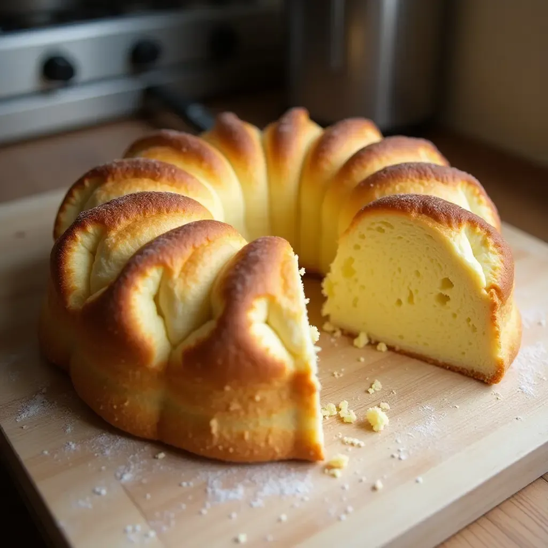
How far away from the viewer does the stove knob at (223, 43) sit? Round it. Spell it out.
one hundred one centimetres

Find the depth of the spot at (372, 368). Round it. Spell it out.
sixty-six centimetres

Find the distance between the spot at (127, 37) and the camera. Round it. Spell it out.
ninety-six centimetres

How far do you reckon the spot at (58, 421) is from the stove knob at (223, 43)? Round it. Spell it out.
fifty-one centimetres

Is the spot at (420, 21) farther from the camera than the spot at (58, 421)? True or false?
true

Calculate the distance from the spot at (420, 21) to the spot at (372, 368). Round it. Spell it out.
thirty-six centimetres

